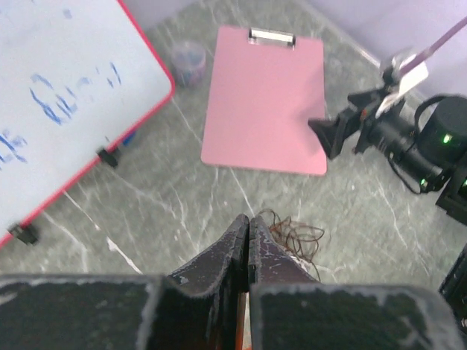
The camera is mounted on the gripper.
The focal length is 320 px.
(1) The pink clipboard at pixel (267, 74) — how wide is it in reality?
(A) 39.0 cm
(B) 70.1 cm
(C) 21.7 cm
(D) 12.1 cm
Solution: (C) 21.7 cm
